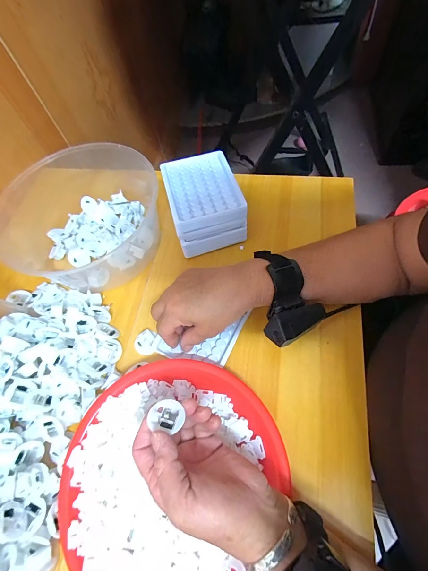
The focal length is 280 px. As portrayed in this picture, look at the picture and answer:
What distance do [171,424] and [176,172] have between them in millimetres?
336

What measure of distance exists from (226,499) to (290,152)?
127.5cm

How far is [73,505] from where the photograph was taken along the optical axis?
28.8 cm

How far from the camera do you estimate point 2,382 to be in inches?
13.43

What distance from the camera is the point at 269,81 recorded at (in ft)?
3.472

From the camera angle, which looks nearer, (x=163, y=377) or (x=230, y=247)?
(x=163, y=377)

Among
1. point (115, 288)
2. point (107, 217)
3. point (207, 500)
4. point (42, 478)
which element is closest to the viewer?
point (207, 500)

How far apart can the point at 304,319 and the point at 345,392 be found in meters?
0.107

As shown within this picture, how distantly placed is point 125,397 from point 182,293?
13.8 cm

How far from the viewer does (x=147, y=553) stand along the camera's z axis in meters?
0.271

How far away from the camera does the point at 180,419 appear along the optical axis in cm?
25.2

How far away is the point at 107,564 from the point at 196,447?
139mm

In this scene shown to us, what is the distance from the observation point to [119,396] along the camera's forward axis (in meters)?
0.324

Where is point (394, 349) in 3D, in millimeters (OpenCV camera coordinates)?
(216, 77, 339)

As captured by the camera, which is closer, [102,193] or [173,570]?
[173,570]

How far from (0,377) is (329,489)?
0.392 meters

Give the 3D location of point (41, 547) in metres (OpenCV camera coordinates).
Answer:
(-0.165, 0.251, 0.272)

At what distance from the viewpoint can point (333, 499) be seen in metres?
0.283

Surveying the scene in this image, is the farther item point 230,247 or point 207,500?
point 230,247

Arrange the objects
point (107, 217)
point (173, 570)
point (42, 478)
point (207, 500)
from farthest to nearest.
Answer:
1. point (107, 217)
2. point (42, 478)
3. point (173, 570)
4. point (207, 500)

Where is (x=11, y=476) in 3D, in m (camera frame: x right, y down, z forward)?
(-0.209, 0.197, 0.293)

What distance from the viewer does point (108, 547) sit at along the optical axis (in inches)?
10.78

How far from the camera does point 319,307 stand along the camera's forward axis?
0.326 meters
